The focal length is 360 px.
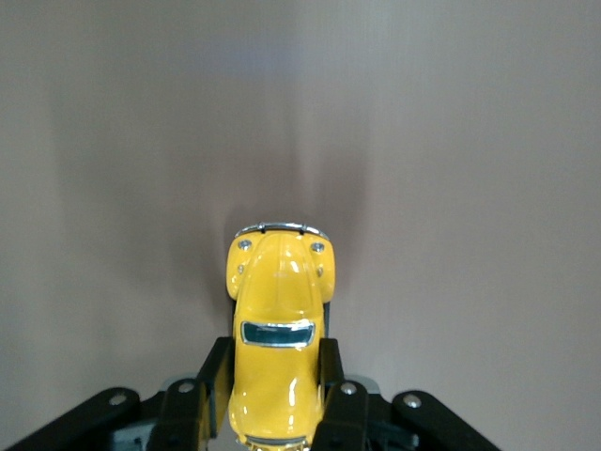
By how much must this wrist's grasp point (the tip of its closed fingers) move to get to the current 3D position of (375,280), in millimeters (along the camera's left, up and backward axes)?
(-45, 34, -9)

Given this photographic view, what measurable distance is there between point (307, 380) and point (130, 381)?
9.5cm

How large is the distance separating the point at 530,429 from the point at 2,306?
10.61 inches

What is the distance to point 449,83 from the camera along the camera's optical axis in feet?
0.521

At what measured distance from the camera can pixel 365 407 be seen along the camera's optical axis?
108 mm

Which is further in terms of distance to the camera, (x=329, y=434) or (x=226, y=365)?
(x=226, y=365)

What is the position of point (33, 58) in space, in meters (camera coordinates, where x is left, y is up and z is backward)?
(0.114, 0.071, -0.152)

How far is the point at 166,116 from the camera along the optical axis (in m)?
0.157

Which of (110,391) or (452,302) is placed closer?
(110,391)

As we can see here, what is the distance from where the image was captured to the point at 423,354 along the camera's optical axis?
0.180 metres

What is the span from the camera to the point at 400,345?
0.178 m

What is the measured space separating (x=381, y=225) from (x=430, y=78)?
6.8cm

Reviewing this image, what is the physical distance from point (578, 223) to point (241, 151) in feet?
0.530

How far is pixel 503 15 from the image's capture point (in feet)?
0.509

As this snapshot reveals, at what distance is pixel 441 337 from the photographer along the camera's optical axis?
0.179 meters

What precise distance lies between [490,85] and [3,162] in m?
0.217

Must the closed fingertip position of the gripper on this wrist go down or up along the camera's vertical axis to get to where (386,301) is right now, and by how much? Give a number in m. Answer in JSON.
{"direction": "up", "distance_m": 0.024}

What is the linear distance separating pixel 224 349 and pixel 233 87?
0.359 feet

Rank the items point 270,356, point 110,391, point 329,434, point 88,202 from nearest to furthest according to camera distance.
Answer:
point 329,434 → point 110,391 → point 270,356 → point 88,202

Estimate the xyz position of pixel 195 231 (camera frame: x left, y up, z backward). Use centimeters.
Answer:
(4.9, -0.2, -16.6)

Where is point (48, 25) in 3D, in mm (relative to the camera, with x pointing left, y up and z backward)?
(106, 84, -150)

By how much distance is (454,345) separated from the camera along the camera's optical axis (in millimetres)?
179

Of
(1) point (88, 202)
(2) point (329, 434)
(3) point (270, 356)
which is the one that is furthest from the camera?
(1) point (88, 202)

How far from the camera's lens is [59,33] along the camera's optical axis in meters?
0.151

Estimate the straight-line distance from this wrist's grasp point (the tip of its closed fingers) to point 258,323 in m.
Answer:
0.033

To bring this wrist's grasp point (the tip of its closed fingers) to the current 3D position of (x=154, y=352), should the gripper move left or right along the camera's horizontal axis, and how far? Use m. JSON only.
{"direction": "left", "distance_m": 0.061}

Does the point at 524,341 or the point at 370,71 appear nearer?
the point at 370,71
